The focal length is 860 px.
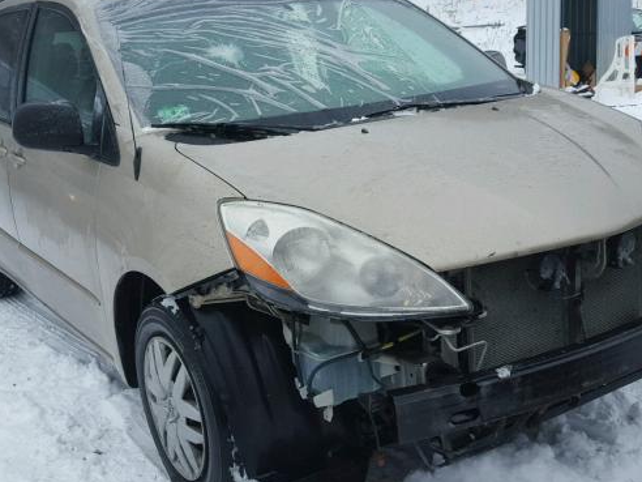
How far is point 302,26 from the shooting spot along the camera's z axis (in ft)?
11.8

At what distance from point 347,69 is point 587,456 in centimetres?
172

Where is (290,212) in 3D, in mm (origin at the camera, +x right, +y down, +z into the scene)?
(-88, -82, 2466)

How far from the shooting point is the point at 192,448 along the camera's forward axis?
286 centimetres

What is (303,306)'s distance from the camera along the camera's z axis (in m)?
2.30

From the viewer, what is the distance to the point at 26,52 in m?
4.00

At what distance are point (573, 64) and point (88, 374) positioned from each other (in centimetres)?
1205

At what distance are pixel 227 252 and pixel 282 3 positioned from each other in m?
1.63

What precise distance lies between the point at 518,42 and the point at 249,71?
14.0 metres

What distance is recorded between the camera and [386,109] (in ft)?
10.6

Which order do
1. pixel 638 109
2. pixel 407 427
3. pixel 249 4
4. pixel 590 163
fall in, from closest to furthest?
pixel 407 427
pixel 590 163
pixel 249 4
pixel 638 109

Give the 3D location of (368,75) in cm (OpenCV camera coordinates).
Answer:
(19, -66, 344)

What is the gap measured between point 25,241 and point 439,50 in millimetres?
2118

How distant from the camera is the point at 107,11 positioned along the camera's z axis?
11.4 feet

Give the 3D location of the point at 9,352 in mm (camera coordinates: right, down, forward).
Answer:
(-1587, 565, 4406)

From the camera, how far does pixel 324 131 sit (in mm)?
2977

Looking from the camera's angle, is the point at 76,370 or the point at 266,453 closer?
the point at 266,453

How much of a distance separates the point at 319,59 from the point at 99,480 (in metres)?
1.81

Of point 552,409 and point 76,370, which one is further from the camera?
point 76,370

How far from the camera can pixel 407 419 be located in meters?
2.37

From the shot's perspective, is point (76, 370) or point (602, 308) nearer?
point (602, 308)

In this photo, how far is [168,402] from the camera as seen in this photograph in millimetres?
2941

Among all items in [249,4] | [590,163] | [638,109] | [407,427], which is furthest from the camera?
[638,109]
